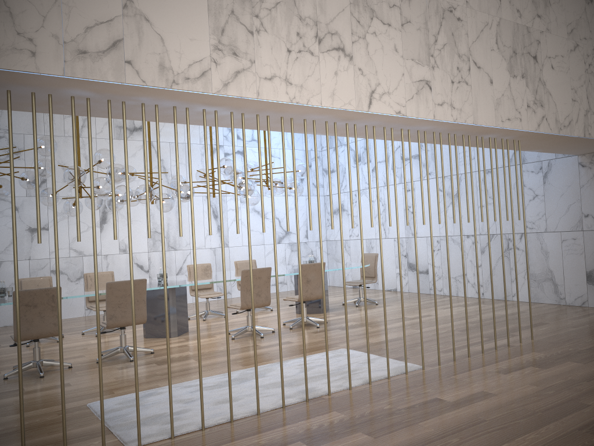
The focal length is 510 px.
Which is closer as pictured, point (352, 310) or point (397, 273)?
point (352, 310)

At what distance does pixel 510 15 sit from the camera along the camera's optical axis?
5.91 meters

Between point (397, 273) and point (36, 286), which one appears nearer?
point (36, 286)

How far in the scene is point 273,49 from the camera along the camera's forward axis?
161 inches

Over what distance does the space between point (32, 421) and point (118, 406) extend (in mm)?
678

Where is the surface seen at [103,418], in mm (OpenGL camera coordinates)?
(-1311, -1323, -3487)

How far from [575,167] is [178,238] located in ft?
26.9

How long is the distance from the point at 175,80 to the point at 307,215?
1043cm

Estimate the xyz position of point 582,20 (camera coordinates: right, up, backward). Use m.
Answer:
(3.79, 2.68, -6.82)

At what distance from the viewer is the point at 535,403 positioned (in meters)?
4.06

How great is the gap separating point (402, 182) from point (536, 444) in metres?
8.87

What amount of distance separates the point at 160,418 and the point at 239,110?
259 cm

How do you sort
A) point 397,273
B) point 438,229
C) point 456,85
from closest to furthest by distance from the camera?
point 456,85 → point 438,229 → point 397,273

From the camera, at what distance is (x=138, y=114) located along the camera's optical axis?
4.25m

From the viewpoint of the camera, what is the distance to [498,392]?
437 cm

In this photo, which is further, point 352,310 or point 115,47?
point 352,310

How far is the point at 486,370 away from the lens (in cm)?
508

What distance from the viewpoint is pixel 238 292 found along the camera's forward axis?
12.7 meters

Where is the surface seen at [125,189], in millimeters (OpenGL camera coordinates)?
(-2437, 473, -7288)

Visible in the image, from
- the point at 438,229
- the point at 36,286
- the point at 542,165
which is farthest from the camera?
the point at 438,229

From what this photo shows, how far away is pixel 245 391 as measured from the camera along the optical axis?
4.75 meters

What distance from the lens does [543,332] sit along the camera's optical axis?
6678 millimetres

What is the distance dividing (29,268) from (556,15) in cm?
996
